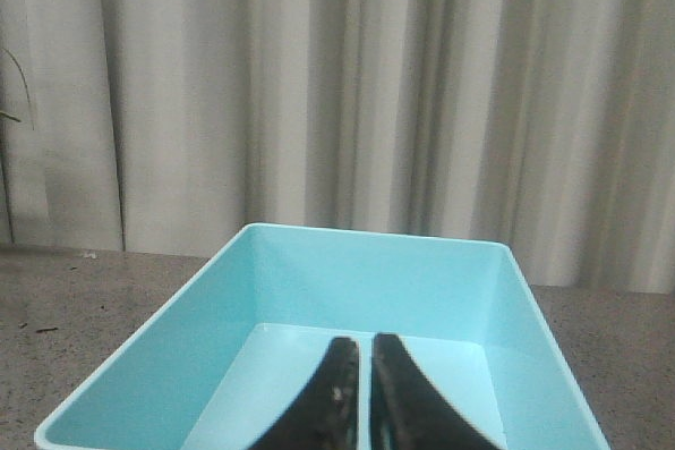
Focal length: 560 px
> Am I, at my fingertips, closer than 80 centimetres to the blue box seen at [218, 363]? Return JSON.
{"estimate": true}
